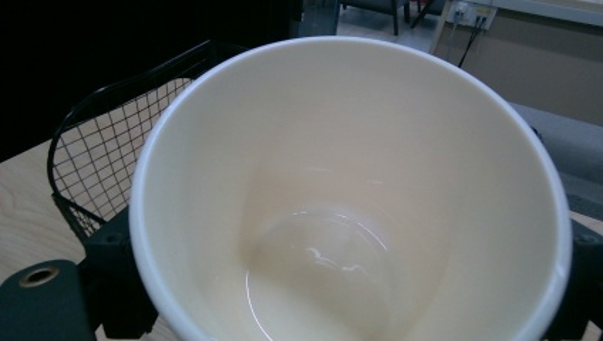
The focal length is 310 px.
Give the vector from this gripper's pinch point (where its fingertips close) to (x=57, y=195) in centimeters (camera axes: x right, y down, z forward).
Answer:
(-19.9, 1.3, 12.8)

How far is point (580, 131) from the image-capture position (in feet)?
6.448

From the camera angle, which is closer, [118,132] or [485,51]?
[118,132]

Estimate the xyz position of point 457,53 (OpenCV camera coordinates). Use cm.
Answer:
(71.1, -53.3, 139.8)

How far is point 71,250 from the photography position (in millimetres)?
314

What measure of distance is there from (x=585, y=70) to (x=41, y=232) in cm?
178.9

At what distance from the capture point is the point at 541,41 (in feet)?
4.154

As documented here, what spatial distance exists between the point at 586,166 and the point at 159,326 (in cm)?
221.2

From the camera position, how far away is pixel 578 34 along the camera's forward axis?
3.975 ft

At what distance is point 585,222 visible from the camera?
386mm

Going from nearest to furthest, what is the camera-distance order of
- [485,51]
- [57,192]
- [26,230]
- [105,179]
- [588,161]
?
[57,192] → [26,230] → [105,179] → [485,51] → [588,161]

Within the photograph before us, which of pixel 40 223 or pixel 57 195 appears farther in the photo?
pixel 40 223

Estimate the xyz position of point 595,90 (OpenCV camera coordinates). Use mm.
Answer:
(1234, -336, 1291)

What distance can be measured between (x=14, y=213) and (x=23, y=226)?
1.03 inches

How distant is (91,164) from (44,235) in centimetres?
11.7

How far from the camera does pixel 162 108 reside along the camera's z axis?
1.744ft

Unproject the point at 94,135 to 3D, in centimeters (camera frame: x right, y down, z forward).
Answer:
(-31.2, -5.2, 46.4)

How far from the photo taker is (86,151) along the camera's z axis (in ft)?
1.321

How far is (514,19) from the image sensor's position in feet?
4.118

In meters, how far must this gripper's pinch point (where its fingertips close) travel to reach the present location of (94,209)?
0.353

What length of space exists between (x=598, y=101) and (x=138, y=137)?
1.750 metres

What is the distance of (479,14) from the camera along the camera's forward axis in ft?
4.206

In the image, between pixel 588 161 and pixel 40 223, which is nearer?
pixel 40 223

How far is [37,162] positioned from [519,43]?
64.48 inches

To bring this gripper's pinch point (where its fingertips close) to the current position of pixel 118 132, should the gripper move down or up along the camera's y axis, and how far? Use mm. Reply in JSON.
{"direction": "up", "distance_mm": 64}

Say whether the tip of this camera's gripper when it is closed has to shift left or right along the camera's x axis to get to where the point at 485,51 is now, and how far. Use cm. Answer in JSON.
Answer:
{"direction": "right", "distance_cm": 80.6}

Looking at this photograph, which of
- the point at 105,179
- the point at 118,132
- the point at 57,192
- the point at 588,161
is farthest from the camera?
the point at 588,161
